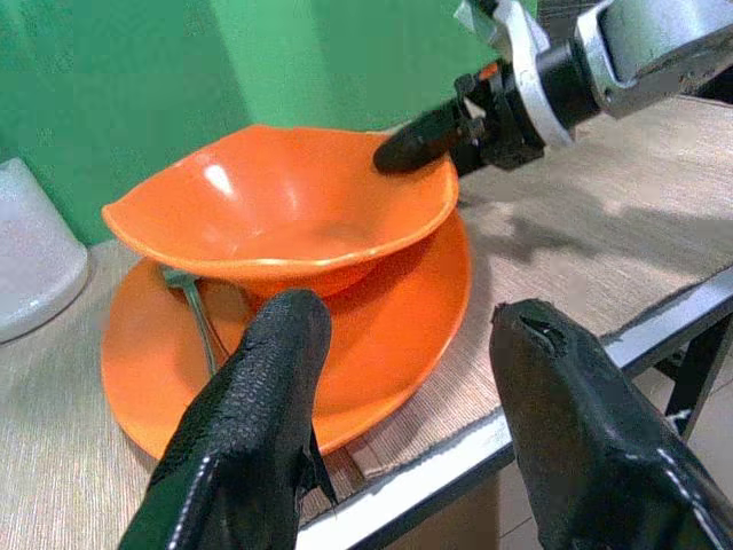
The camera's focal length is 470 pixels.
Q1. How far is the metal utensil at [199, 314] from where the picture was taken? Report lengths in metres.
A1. Its depth is about 0.278m.

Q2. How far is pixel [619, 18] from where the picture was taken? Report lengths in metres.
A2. Its depth is about 0.215m.

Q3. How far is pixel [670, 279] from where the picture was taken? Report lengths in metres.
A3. Its depth is about 0.247m.

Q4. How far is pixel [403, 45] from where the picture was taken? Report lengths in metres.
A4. Its depth is about 0.445m.

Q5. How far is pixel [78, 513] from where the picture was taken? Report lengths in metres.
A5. Its depth is about 0.207m.

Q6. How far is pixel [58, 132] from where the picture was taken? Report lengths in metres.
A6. Its depth is about 0.355m.

